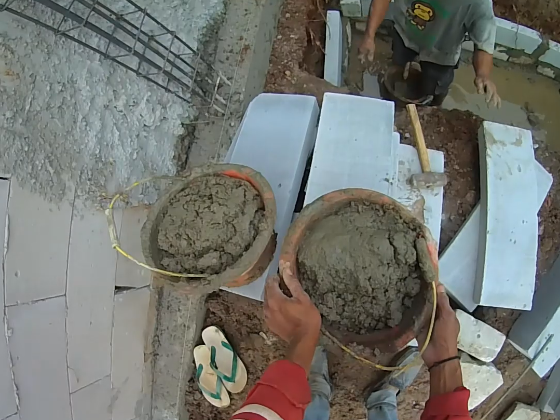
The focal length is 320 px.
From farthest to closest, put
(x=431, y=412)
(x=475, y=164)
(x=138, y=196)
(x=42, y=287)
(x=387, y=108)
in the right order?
(x=475, y=164)
(x=138, y=196)
(x=387, y=108)
(x=42, y=287)
(x=431, y=412)

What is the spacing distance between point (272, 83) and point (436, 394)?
132.4 centimetres

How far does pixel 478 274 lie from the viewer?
0.853m

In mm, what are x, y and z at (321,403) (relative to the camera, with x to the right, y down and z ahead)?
(145, 612, 879)

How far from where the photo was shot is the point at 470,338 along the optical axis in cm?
78.5

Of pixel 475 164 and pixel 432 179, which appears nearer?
pixel 432 179

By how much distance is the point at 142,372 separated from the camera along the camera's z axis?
44.42 inches

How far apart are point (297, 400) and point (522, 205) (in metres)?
0.953

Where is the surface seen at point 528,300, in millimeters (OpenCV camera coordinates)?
(794, 255, 751)

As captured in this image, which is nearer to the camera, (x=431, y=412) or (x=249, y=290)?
(x=431, y=412)

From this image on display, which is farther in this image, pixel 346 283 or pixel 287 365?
pixel 346 283

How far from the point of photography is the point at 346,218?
0.585 m

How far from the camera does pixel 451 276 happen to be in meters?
0.933

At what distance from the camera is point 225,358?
3.687 feet

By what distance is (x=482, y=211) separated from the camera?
0.916 metres

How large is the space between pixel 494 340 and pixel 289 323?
0.733m

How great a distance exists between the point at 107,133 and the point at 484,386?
1.416 meters

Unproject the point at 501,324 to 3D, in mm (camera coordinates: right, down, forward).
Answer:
(837, 394, 921)

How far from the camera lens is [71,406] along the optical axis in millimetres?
721

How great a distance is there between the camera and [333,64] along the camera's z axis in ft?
5.710

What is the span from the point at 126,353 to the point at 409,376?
1038 millimetres

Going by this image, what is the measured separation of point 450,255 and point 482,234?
0.135 meters

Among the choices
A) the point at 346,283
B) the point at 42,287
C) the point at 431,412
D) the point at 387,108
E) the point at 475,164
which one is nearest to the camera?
the point at 431,412
